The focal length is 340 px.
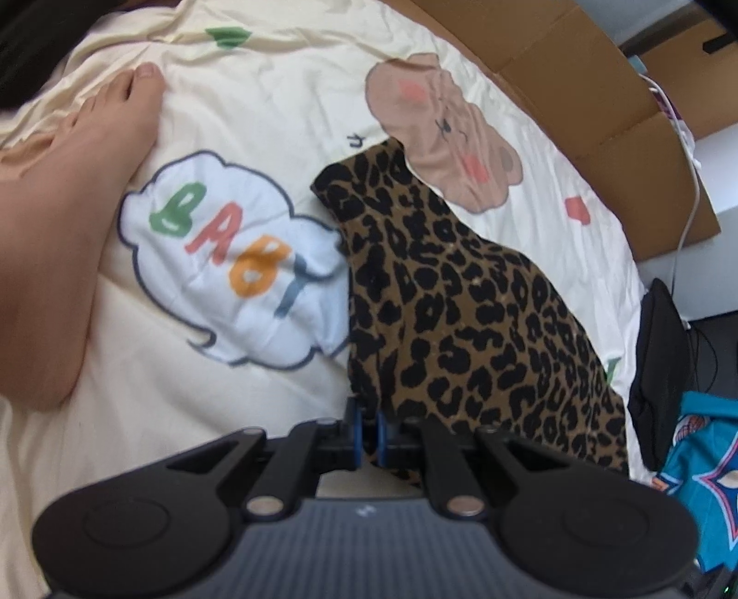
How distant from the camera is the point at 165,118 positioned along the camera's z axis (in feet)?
0.628

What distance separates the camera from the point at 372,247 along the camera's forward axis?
8.36 inches

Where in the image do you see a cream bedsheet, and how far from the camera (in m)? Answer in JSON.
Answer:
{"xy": [258, 92], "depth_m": 0.227}

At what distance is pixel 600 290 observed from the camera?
1.308 ft

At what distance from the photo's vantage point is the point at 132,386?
0.526 feet

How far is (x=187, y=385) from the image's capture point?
0.566 ft

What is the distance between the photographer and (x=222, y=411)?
17.9cm

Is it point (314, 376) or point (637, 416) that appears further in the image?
point (637, 416)

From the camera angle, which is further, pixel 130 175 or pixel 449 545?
pixel 130 175

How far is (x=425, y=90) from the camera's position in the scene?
30.8 cm

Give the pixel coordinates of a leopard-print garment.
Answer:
(461, 300)

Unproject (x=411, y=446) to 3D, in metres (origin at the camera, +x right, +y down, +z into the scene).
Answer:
(0.014, 0.035, 0.095)

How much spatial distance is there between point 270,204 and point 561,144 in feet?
1.786

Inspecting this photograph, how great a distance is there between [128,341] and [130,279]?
0.123 feet

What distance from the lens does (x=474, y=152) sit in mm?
325

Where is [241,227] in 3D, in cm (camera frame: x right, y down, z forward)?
(-7.9, -6.2, 20.2)

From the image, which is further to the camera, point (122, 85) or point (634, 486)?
point (122, 85)

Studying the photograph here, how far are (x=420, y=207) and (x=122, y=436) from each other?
0.262 m

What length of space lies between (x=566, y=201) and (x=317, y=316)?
412 mm

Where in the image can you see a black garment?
(660, 369)
